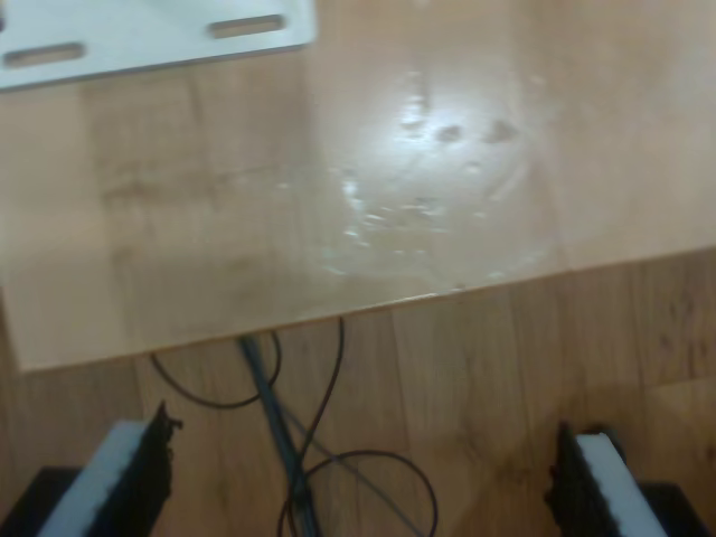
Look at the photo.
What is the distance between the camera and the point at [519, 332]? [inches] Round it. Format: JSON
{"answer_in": 44}
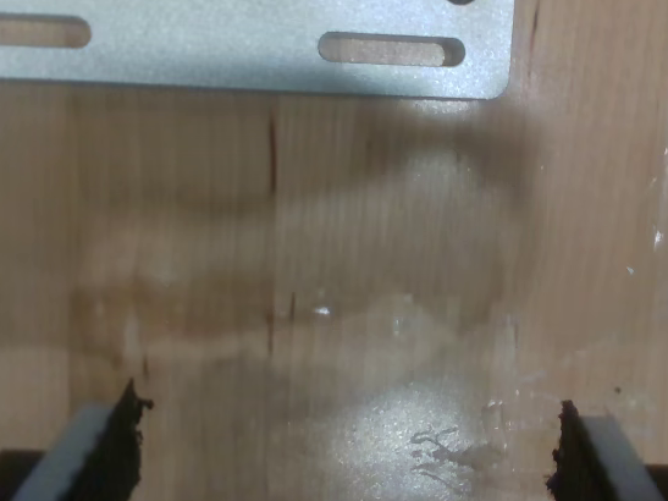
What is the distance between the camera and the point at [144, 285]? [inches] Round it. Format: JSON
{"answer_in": 7}
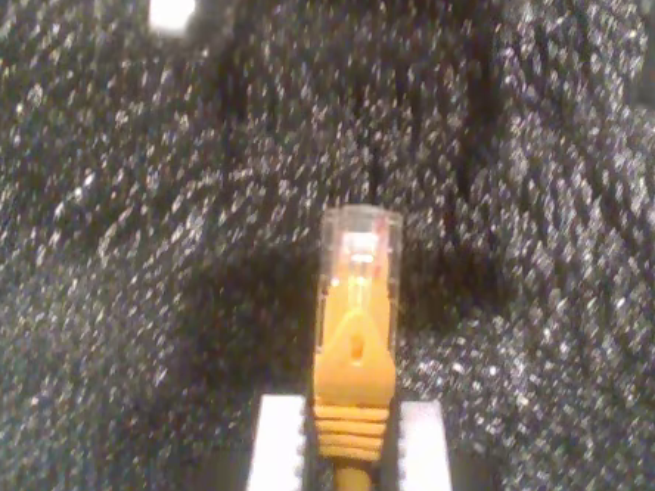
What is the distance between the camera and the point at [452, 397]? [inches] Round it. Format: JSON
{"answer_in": 14}
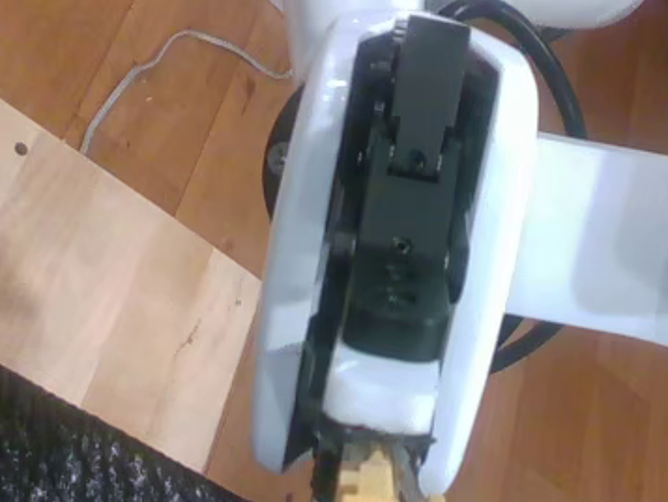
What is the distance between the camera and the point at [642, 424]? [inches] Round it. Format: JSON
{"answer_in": 99}
